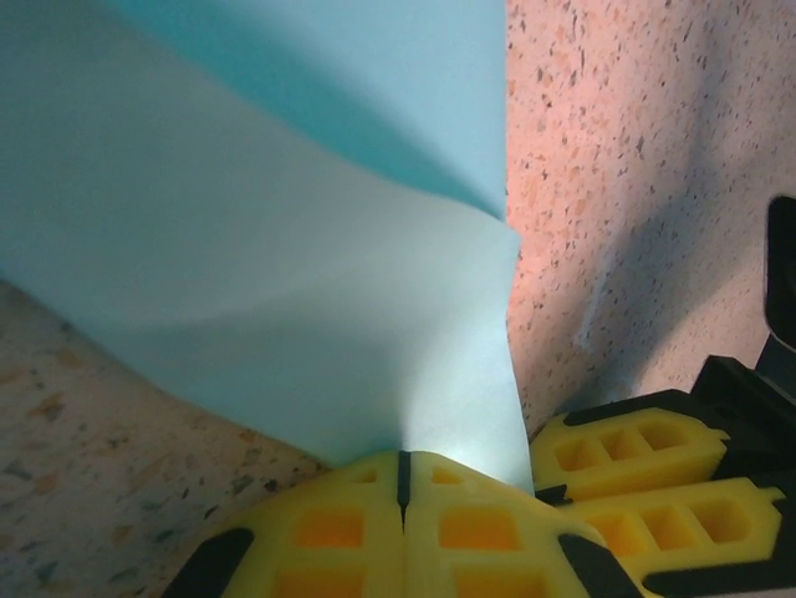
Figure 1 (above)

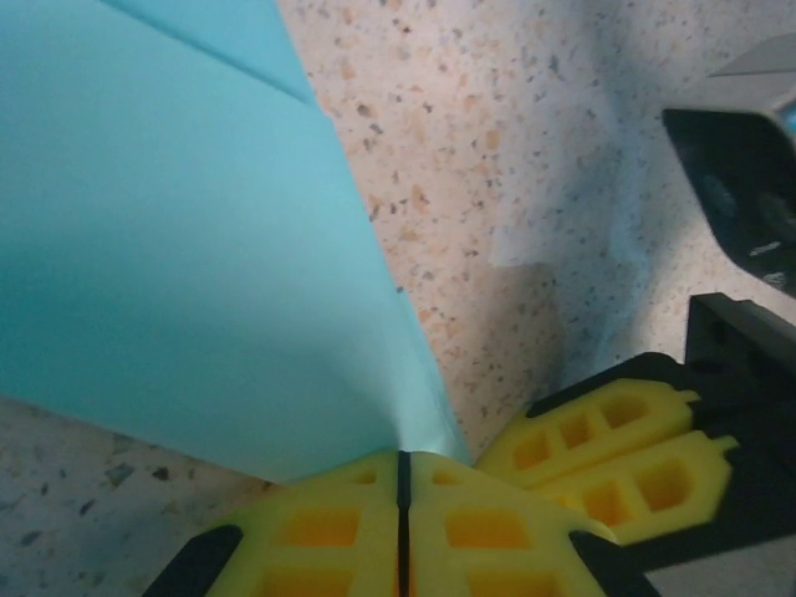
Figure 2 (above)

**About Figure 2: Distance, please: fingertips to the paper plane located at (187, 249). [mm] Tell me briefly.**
58 mm, roughly.

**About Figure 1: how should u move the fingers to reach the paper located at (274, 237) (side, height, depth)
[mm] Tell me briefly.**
The move is 16 mm left, 53 mm up and 12 mm back.

